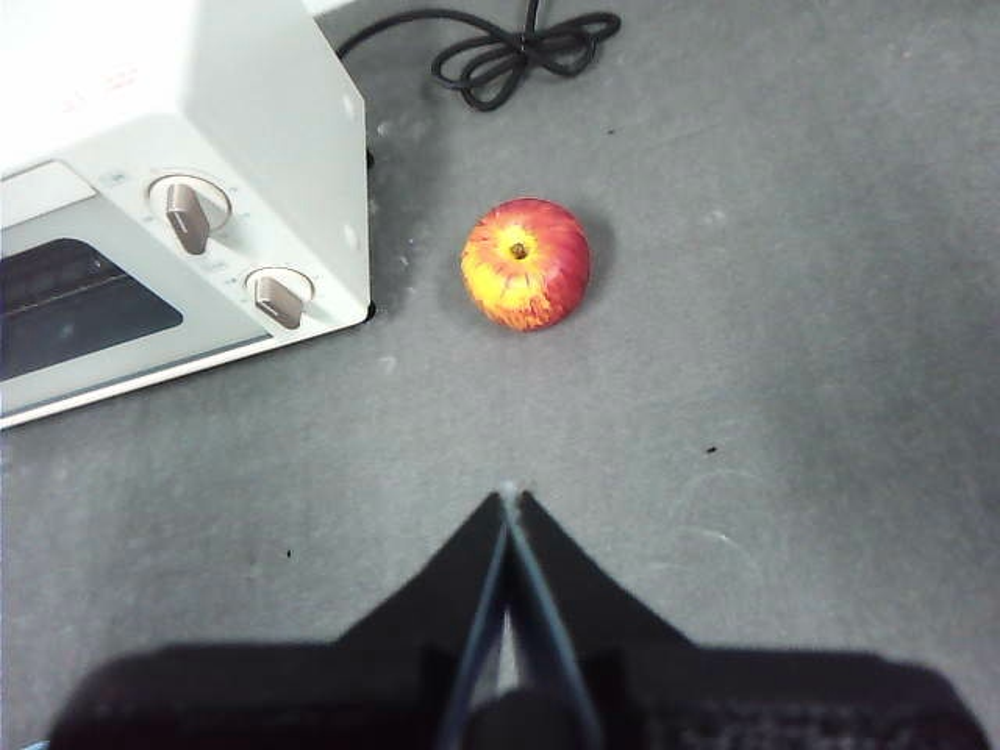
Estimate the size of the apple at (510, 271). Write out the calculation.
True size ≈ 7.3 cm
Endpoints: (468, 293), (584, 235)
Apparent size = √((584 - 468)² + (293 - 235)²) = 130 px
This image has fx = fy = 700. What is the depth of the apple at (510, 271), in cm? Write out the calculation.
Depth = focal length · true size / apparent size = 700 · 7.3 / 130 = 39.3 cm
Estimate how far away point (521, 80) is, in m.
0.55
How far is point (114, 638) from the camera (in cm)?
42.7
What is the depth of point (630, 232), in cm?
45.2
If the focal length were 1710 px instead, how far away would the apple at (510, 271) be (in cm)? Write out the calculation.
Depth = focal length · true size / apparent size = 1710 · 7.3 / 130 = 96.0 cm
